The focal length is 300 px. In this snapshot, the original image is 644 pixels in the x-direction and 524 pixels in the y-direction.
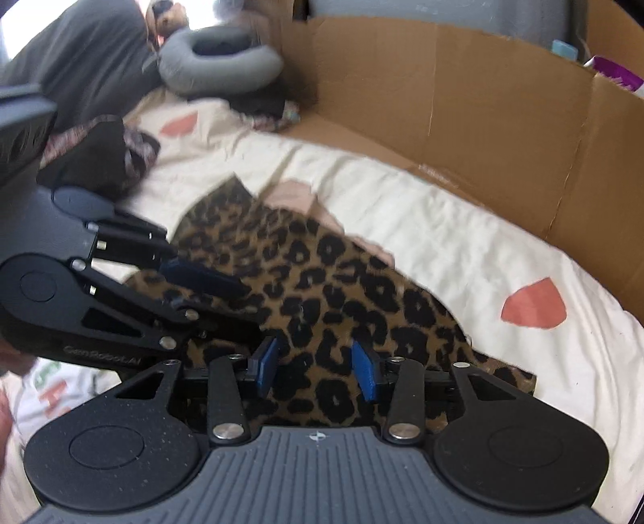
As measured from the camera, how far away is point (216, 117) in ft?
1.475

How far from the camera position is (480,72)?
0.248 metres

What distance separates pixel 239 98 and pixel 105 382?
0.527m

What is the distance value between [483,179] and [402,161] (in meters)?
0.137

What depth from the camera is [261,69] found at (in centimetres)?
48.5

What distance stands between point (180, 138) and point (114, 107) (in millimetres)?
258

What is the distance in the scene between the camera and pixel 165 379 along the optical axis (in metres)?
0.070

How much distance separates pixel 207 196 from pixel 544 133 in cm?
38.0

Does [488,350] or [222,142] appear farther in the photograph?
[222,142]

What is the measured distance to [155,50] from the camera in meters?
0.476

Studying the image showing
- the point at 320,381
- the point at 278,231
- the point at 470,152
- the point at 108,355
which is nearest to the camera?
the point at 108,355

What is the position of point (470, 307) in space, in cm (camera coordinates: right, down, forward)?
(12.6, 2.9, 22.5)

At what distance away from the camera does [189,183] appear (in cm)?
37.8

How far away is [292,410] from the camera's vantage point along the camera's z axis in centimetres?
15.5

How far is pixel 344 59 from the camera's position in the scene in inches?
16.93

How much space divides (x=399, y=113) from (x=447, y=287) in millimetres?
301

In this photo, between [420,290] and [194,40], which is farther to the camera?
[194,40]

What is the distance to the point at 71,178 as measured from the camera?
30.2 cm

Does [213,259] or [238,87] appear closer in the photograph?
[213,259]

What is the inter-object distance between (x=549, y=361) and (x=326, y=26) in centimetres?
59.2

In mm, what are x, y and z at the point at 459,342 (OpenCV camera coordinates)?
(90, 45, 174)

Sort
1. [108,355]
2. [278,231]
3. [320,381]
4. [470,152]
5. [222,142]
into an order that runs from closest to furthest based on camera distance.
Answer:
1. [108,355]
2. [320,381]
3. [278,231]
4. [470,152]
5. [222,142]

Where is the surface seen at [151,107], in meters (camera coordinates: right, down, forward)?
(-0.363, -0.357, 0.505)
